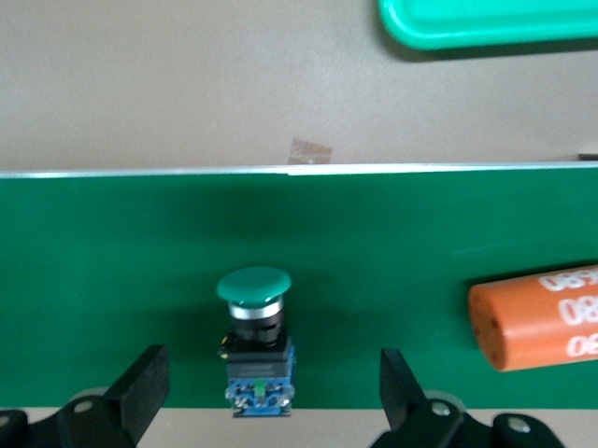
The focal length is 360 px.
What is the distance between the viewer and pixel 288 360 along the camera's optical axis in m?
0.188

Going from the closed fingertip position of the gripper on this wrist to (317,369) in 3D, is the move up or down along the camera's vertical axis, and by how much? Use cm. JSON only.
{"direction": "down", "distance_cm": 2.8}

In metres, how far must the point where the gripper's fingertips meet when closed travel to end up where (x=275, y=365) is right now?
0.025

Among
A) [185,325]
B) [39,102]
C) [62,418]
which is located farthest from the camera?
[39,102]

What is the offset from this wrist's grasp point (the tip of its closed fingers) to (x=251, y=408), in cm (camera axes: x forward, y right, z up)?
(3.1, -1.6, -4.0)

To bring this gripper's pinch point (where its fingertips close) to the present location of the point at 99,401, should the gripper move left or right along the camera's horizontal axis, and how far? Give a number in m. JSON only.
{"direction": "left", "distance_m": 0.052}

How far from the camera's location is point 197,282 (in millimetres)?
210

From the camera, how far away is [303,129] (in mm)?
255

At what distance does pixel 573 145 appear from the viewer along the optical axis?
25.1 cm

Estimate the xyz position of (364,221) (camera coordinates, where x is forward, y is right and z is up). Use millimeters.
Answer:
(198, 35, 2)

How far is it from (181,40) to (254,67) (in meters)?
0.053

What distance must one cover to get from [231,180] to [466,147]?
16.8 centimetres

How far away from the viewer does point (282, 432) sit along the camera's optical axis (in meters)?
0.316

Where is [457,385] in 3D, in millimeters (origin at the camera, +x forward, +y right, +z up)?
(218, 95, -97)

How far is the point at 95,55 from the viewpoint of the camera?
0.248 meters

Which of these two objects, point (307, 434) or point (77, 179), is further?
point (307, 434)

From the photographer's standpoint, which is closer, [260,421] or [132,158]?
[132,158]

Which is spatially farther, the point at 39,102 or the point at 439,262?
the point at 39,102

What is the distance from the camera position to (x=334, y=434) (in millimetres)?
315

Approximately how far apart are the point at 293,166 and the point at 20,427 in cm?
20.3

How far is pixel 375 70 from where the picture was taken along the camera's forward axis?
0.244 metres

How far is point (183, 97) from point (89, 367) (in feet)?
0.619

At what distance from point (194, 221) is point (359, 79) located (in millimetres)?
146

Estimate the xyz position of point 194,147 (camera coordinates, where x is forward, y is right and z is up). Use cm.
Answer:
(26.1, -7.7, 5.6)

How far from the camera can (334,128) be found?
25.4cm

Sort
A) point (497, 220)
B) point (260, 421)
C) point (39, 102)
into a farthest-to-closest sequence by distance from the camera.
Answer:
point (260, 421) → point (39, 102) → point (497, 220)

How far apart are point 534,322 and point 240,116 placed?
21.6cm
